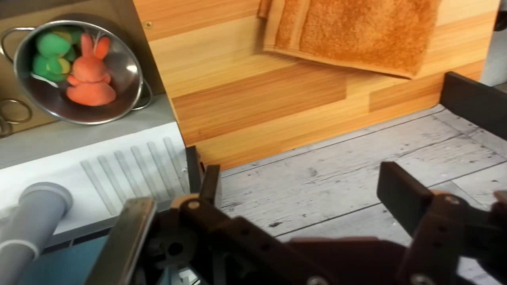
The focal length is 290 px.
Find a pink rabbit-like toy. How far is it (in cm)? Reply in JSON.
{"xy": [90, 85], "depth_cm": 33.9}
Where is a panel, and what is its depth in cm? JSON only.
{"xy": [317, 198], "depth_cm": 29.8}
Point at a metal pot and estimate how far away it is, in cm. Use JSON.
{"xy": [124, 89], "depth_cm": 34.9}
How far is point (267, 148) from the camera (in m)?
0.360
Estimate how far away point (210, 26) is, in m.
0.280
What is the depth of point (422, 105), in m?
0.387
